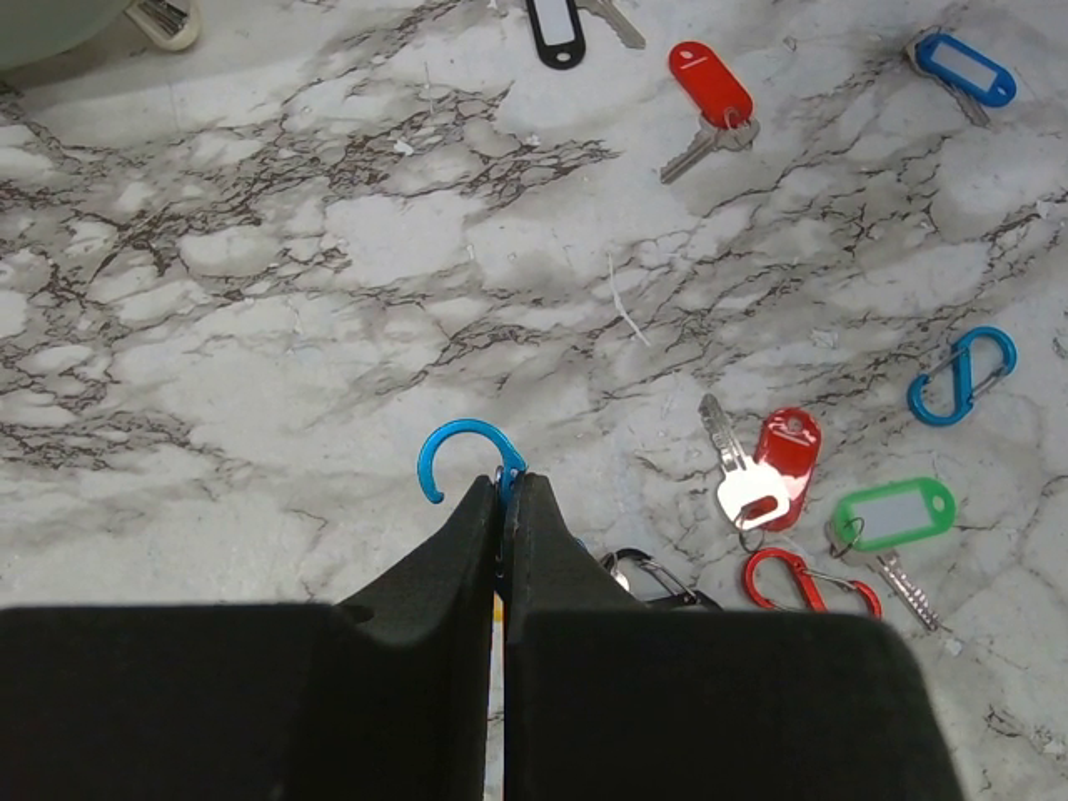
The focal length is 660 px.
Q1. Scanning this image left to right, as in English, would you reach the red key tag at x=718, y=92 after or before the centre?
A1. after

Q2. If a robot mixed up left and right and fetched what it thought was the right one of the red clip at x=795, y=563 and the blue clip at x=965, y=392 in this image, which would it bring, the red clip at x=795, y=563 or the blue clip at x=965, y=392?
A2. the red clip

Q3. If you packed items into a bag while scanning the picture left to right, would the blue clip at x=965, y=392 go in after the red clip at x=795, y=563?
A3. yes

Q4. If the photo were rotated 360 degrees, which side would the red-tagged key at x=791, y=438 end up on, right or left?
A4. right

